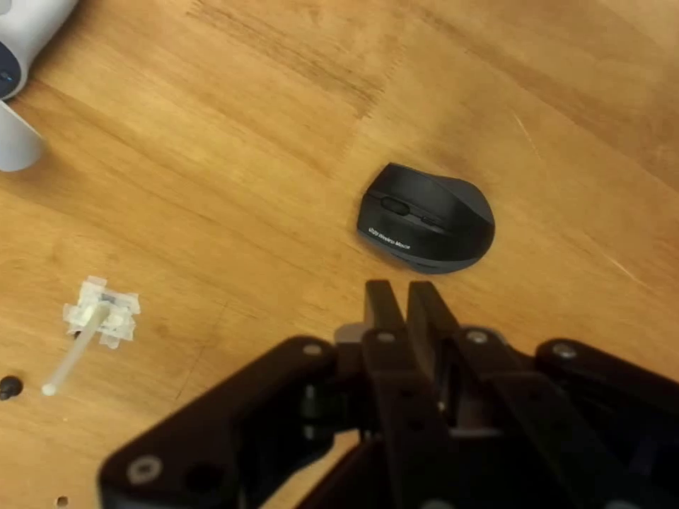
1. What's the camera depth reading for the small dark screw at (10, 386)?
[A] 20cm [B] 34cm [C] 60cm [D] 105cm
B
2. Which is the more distant of point (585, 434) and point (451, 329)?
[A] point (585, 434) [B] point (451, 329)
B
3. farther from camera: point (492, 293) or point (266, 472)?
[A] point (266, 472) [B] point (492, 293)
B
4. Between point (507, 227) and point (235, 478), which is nearer the lens?
[A] point (235, 478) [B] point (507, 227)
A
5. What's the range from the camera to point (151, 365)?
[A] 37cm [B] 120cm [C] 66cm
A
6. Distance from point (507, 227) to the small dark screw at (10, 386)?
[A] 23cm [B] 38cm
B
